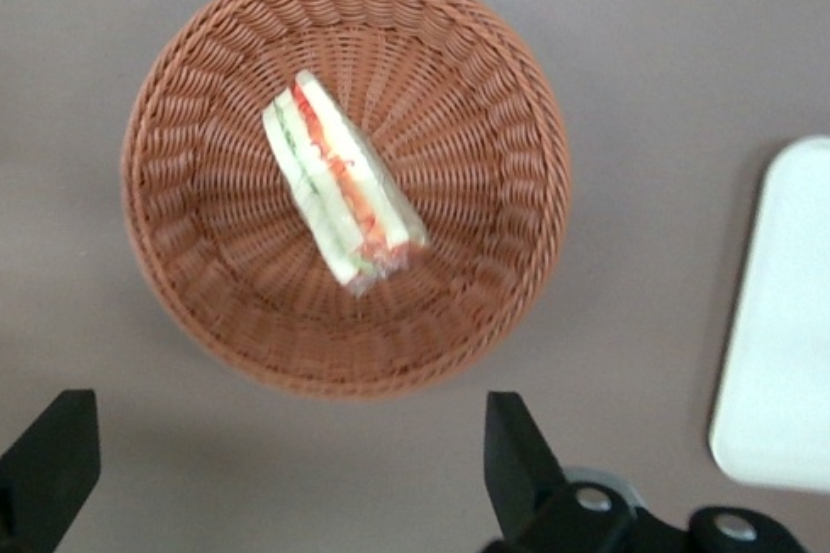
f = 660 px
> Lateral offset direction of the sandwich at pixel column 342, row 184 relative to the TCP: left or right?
Going by the photo, right.
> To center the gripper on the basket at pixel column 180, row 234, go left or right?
Left for the basket at pixel column 180, row 234.
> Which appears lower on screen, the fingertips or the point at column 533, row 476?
In the frame, the point at column 533, row 476 appears lower than the fingertips.
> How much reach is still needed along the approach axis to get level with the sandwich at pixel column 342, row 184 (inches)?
8.8 in from the fingertips.
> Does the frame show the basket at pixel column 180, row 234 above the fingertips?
Yes.
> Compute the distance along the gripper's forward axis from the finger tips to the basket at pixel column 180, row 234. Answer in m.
0.306 m.
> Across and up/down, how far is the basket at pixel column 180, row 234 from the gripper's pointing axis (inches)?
Go 4.1 in to the left and 1.2 in down.
